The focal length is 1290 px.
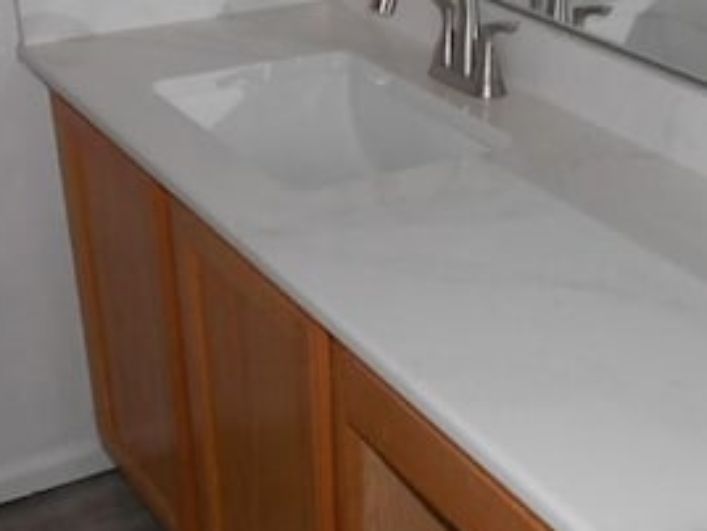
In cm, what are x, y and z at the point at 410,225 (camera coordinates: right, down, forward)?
(7, -4, 151)

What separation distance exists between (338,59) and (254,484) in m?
0.74

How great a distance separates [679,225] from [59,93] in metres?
1.01

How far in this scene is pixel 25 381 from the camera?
92.2 inches

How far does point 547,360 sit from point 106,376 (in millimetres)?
1248

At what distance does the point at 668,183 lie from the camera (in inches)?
62.8

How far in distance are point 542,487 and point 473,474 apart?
126 mm

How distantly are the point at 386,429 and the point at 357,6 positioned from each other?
1186 mm

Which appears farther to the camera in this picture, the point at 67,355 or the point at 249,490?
the point at 67,355

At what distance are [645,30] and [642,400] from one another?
74 centimetres

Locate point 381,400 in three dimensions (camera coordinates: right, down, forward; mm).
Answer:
(28, 135, 1288)

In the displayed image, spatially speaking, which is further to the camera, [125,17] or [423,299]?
[125,17]

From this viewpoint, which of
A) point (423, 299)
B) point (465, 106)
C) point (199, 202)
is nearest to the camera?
point (423, 299)

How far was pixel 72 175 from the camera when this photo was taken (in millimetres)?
2147

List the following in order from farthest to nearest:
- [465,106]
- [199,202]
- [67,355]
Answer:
[67,355] > [465,106] > [199,202]

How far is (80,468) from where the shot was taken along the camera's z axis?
8.01 ft

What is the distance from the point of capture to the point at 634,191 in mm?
1575

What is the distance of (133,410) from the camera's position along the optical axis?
2183mm

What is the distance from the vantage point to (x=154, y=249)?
5.99ft

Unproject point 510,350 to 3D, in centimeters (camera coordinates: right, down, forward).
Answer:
(15, 8, 123)

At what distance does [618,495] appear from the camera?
1010mm

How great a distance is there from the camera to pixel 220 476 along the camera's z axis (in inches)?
71.9
